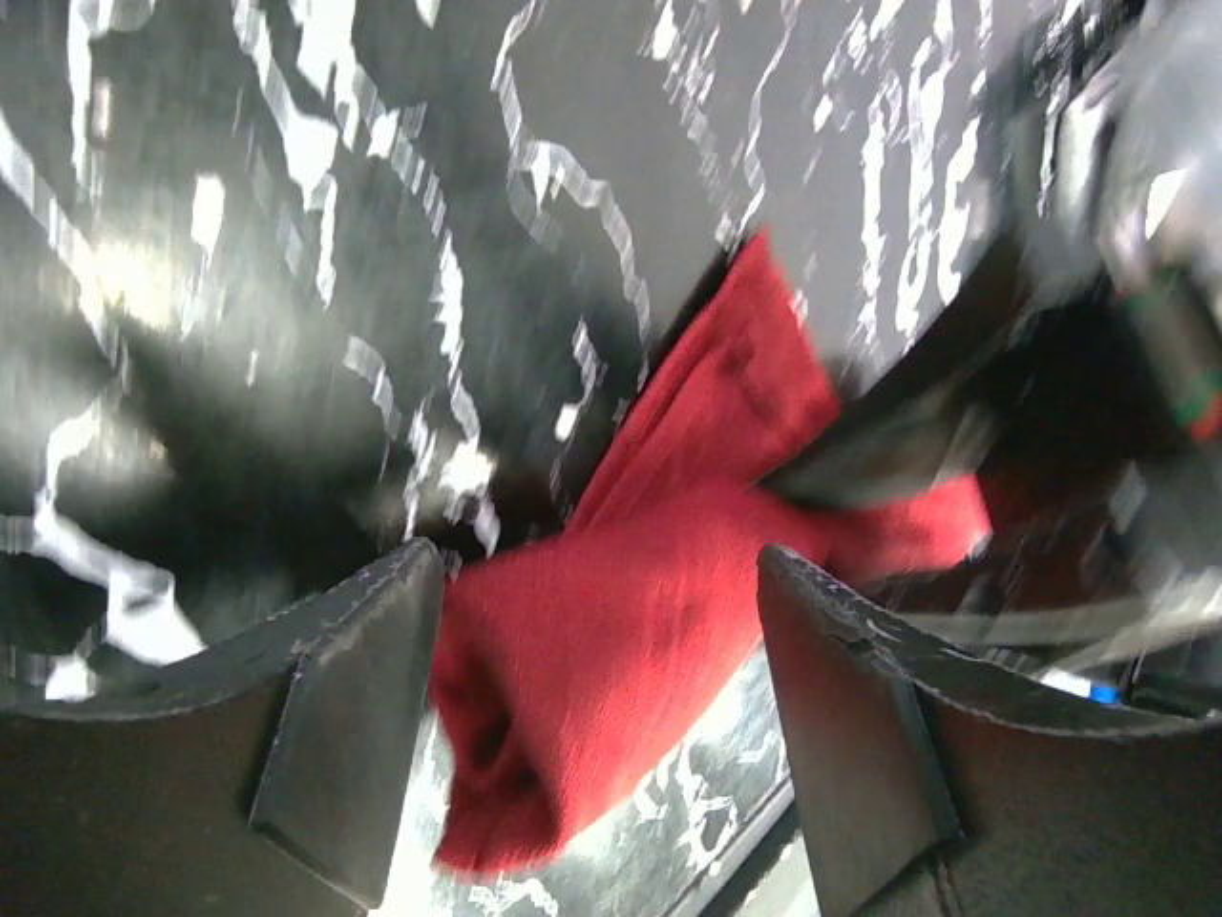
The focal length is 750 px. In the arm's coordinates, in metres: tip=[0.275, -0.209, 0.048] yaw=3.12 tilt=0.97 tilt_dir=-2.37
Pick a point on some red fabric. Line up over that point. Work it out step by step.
Red fabric: pixel (592, 640)
Going straight down, the gripper lands at: (488, 518)
Gap right in the image ≈ -0.004 m
Gap up in the image ≈ -0.016 m
Image right, in the arm's axes = (cos(yaw), sin(yaw)) = (cos(3.12), sin(3.12)) = (-1.000, 0.022)
Image up, in the arm's axes = (-sin(yaw), cos(yaw)) = (-0.022, -1.000)
Move = gap right · image right + gap up · image up = -0.004 · (-1.000, 0.022) + (-0.016) · (-0.022, -1.000) = (0.004, 0.016) m
New position = tip + move = (0.275, -0.209) + (0.004, 0.016) = (0.279, -0.193) m
Distance to move = √(0.004² + 0.016²) = 0.016 m
Lined up to begin with (within 0.02 m)? 0.016 < 0.02, so yes
